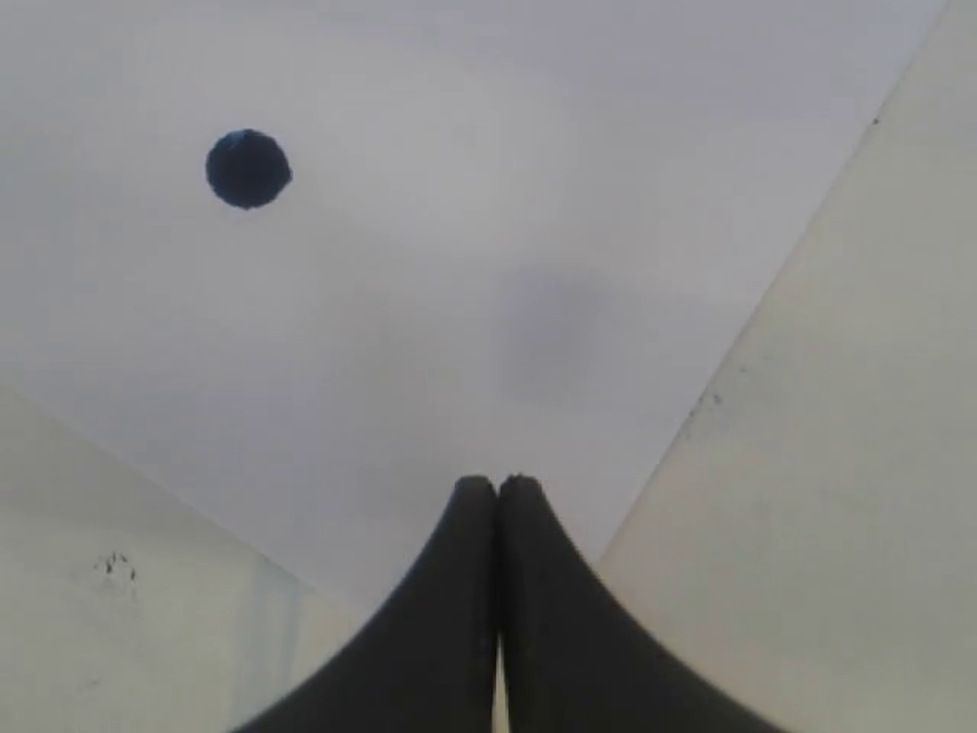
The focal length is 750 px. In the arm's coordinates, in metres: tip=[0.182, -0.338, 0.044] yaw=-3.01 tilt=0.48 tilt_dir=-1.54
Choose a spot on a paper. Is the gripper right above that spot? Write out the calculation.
Paper: pixel (547, 199)
Where the gripper would land: (486, 513)
Offset right in the image ~ 0.012 m
Offset up in the image ~ 0.063 m
Image right, in the arm's axes = (cos(yaw), sin(yaw)) = (cos(-3.01), sin(-3.01)) = (-0.991, -0.131)
Image up, in the arm's axes = (-sin(yaw), cos(yaw)) = (0.131, -0.991)
Move = offset right * image right + offset up * image up = 0.012 * (-0.991, -0.131) + 0.063 * (0.131, -0.991) = (-0.004, -0.064) m
New position = tip + move = (0.182, -0.338) + (-0.004, -0.064) = (0.178, -0.402) m
Distance to move = sqrt((-0.004)**2 + (-0.064)**2) = 0.064 m
Lined up (within 0.02 m)? 0.064 >= 0.02, so no
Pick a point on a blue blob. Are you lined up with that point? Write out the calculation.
Blue blob: pixel (249, 171)
Where the gripper would land: (486, 513)
Offset right in the image ~ -0.048 m
Offset up in the image ~ 0.067 m
Image right, in the arm's axes = (cos(yaw), sin(yaw)) = (cos(-3.01), sin(-3.01)) = (-0.991, -0.131)
Image up, in the arm's axes = (-sin(yaw), cos(yaw)) = (0.131, -0.991)
Move = offset right * image right + offset up * image up = -0.048 * (-0.991, -0.131) + 0.067 * (0.131, -0.991) = (0.056, -0.060) m
New position = tip + move = (0.182, -0.338) + (0.056, -0.060) = (0.238, -0.398) m
Distance to move = sqrt(0.056**2 + (-0.060)**2) = 0.082 m
Lined up (within 0.02 m)? 0.082 >= 0.02, so no
